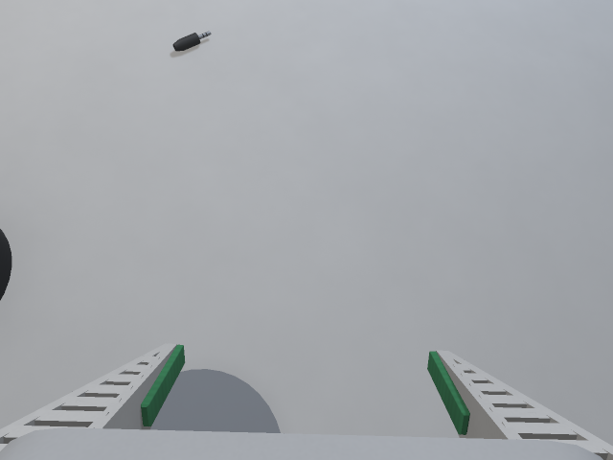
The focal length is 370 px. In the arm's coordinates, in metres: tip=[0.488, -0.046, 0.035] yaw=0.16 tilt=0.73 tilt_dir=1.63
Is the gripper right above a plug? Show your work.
Plug: pixel (189, 41)
Where the gripper would land, going straight down: (287, 380)
Error right in the picture ≈ -0.104 m
Error up in the picture ≈ 0.282 m
Picture right, in the arm's axes = (cos(yaw), sin(yaw)) = (cos(0.16), sin(0.16)) = (0.987, 0.159)
Picture up, in the arm's axes = (-sin(yaw), cos(yaw)) = (-0.159, 0.987)
Move = error right × picture right + error up × picture up = -0.104 × (0.987, 0.159) + 0.282 × (-0.159, 0.987) = (-0.147, 0.262) m
Target = tip + move = (0.488, -0.046) + (-0.147, 0.262) = (0.341, 0.216) m
Distance to move = √((-0.147)² + 0.262²) = 0.300 m
Lined up (within 0.02 m)? 0.300 ≥ 0.02, so no
